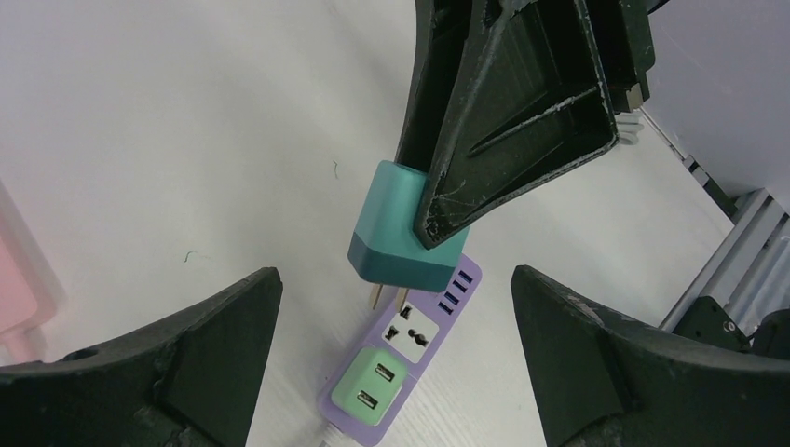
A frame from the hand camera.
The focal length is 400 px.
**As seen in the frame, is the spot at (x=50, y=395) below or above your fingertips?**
below

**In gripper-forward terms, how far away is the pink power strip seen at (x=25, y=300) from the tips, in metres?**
0.038 m

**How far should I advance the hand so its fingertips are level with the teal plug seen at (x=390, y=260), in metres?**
0.006 m

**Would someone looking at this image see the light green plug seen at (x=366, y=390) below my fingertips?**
yes

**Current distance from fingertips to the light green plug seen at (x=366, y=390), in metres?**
0.114 m

